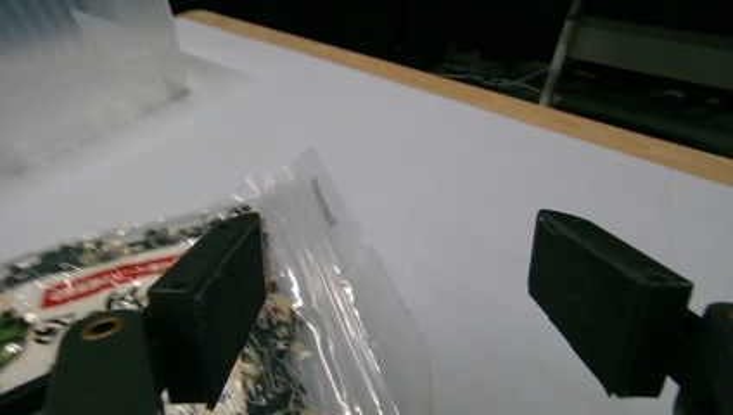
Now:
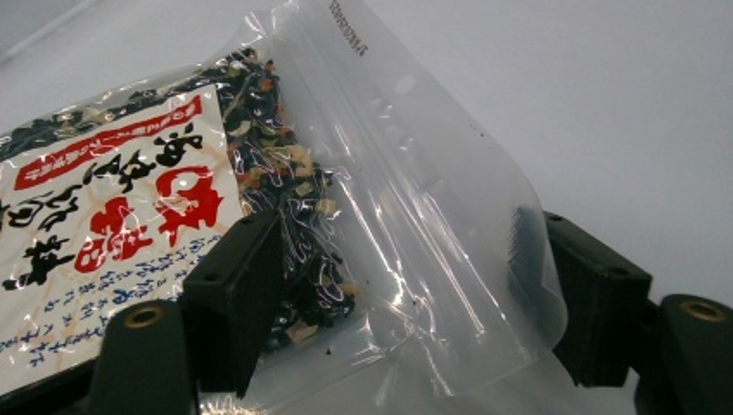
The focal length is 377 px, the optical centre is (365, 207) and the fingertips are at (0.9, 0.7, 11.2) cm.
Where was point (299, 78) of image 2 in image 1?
[284, 237]
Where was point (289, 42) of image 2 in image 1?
[278, 204]
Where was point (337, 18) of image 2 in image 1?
[316, 191]
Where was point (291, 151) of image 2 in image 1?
[274, 298]
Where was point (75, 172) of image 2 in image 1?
[97, 298]
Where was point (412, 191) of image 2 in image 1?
[359, 341]
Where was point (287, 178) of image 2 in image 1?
[270, 322]
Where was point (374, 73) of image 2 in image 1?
[339, 243]
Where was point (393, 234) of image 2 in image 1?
[344, 372]
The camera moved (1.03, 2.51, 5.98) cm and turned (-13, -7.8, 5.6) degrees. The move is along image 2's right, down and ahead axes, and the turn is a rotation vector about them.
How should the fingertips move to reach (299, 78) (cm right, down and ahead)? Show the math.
Same point in image 1: (284, 237)
Lens distortion: small
With the camera's turn undone = (284, 237) rotated by (13, 7.8, -5.6) degrees = (335, 156)
Parallax in y = 156 - 78 = 78 px
Pixels from centre = 156 - 207 = -51 px
Depth = (focal length * move down - pixels from centre * move ahead) / parallax = (377 * 2.51 - (-51) * 5.98) / 78 = (946.27 - (-304.98)) / 78 = 1251.25 / 78 = 16.0 cm
Right of the camera = (x - centre x) * depth / focal length = (299 - 365) * 16.0 / 377 = -2.8 cm
Down from the camera = (y - centre y) * depth / focal length = (78 - 207) * 16.0 / 377 = -5.5 cm
From the fingertips = (right, down, depth) - fingertips = (-2.8, -5.5, 16.0) - (0.9, 0.7, 11.2) = (-3.7, -6.2, 4.8) cm
Would the fingertips close on that exact spot? no
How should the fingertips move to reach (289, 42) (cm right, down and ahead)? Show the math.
Same point in image 1: (278, 204)
Lens distortion: small
With the camera's turn undone = (278, 204) rotated by (13, 7.8, -5.6) degrees = (325, 124)
Parallax in y = 124 - 42 = 82 px
Pixels from centre = 124 - 207 = -83 px
Depth = (focal length * move down - pixels from centre * move ahead) / parallax = (377 * 2.51 - (-83) * 5.98) / 82 = (946.27 - (-496.34)) / 82 = 1442.61 / 82 = 17.6 cm
Right of the camera = (x - centre x) * depth / focal length = (289 - 365) * 17.6 / 377 = -3.5 cm
Down from the camera = (y - centre y) * depth / focal length = (42 - 207) * 17.6 / 377 = -7.7 cm
From the fingertips = (right, down, depth) - fingertips = (-3.5, -7.7, 17.6) - (0.9, 0.7, 11.2) = (-4.4, -8.4, 6.4) cm
Would the fingertips close on that exact spot? no
